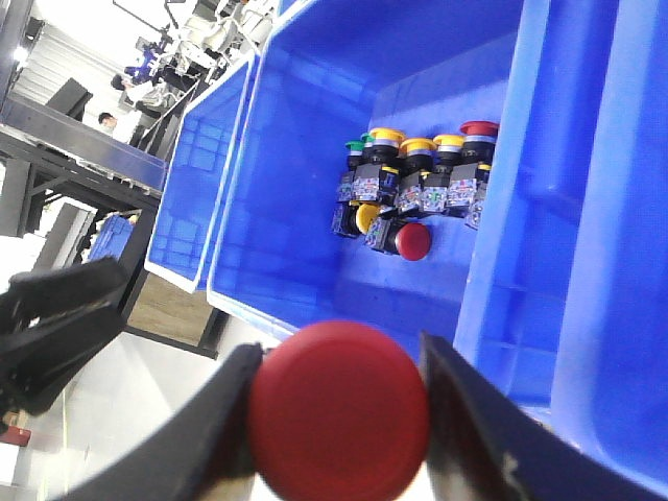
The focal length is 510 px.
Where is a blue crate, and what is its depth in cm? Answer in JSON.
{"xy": [180, 256], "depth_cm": 104.3}
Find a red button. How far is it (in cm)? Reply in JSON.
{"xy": [413, 239], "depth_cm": 50.7}
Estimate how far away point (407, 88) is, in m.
0.612
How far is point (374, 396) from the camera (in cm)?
9.3
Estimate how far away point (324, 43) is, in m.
0.582
